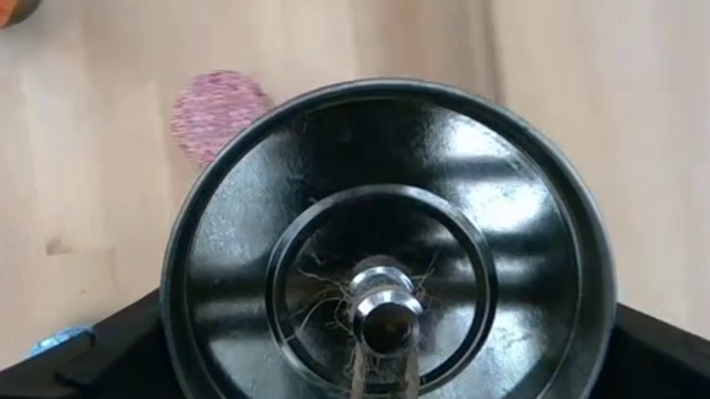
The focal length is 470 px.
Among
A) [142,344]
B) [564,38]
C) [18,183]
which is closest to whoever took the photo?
[142,344]

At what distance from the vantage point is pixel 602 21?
19.1cm

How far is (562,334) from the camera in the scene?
0.270 feet

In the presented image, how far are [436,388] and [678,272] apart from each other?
0.158 meters

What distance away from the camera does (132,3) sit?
1.055 ft

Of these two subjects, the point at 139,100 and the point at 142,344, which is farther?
the point at 139,100

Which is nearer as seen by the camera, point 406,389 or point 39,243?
point 406,389

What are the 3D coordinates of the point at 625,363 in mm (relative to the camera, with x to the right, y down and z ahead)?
(43, 26, 76)

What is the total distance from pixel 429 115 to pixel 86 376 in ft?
0.205

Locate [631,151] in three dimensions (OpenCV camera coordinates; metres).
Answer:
(0.109, -0.019, 0.191)

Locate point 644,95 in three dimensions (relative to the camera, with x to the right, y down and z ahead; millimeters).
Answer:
(114, -41, 192)

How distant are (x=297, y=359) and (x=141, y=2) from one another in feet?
1.058

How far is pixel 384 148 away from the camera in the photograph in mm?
79

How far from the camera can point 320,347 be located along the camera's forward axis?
83mm

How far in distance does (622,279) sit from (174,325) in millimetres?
179

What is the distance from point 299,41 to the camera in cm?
32.8

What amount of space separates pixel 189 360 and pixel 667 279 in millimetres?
191

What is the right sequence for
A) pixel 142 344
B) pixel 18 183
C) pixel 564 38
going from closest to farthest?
1. pixel 142 344
2. pixel 564 38
3. pixel 18 183

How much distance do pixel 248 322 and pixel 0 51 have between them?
1.152 feet

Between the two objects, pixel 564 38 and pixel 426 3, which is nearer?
pixel 564 38

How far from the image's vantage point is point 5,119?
0.317 meters

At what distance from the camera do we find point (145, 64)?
32.2cm

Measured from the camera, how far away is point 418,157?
0.079 metres
